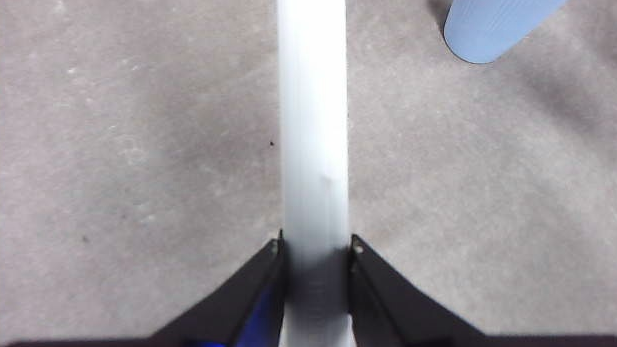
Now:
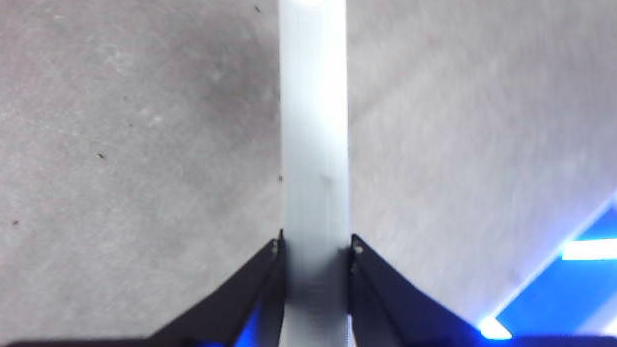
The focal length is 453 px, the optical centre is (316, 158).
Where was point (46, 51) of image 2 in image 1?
[68, 127]
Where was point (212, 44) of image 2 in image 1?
[223, 164]
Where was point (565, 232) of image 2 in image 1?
out of view
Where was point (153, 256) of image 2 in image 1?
out of view
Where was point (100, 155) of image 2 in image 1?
[83, 238]
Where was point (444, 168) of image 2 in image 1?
hidden
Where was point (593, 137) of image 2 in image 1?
hidden
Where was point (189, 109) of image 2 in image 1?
[184, 217]
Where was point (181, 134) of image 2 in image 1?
[168, 239]
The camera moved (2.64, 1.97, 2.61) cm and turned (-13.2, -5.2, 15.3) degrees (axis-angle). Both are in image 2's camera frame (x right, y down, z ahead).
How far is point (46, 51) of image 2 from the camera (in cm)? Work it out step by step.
Match in image 1: (68, 127)
Lens distortion: small
With the camera's turn undone = (68, 127) rotated by (13.2, 5.2, -15.3) degrees = (100, 85)
Parallax in x = 100 - 46 = 54 px
Pixels from centre = 100 - 316 = -216 px
Depth = (focal length × move right - pixels from centre × move ahead) / parallax = (453 × 2.64 - (-216) × 2.61) / 54 = (1195.92 - (-563.76)) / 54 = 1759.68 / 54 = 32.6 cm
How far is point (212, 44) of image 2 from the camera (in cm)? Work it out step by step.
Match in image 1: (223, 164)
Lens distortion: small
With the camera's turn undone = (223, 164) rotated by (13.2, 5.2, -15.3) degrees = (255, 79)
Parallax in x = 255 - 212 = 43 px
Pixels from centre = 255 - 316 = -61 px
Depth = (focal length × move right - pixels from centre × move ahead) / parallax = (453 × 2.64 - (-61) × 2.61) / 43 = (1195.92 - (-159.21)) / 43 = 1355.13 / 43 = 31.5 cm
